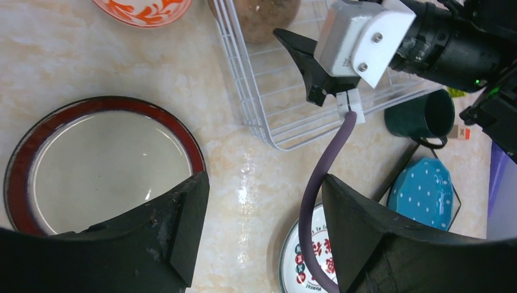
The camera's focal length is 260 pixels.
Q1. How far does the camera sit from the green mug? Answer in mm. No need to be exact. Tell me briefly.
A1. About 440 mm from the camera.

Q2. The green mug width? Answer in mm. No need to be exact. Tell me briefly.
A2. 73 mm

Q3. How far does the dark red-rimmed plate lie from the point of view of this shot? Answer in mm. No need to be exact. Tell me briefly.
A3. About 307 mm.

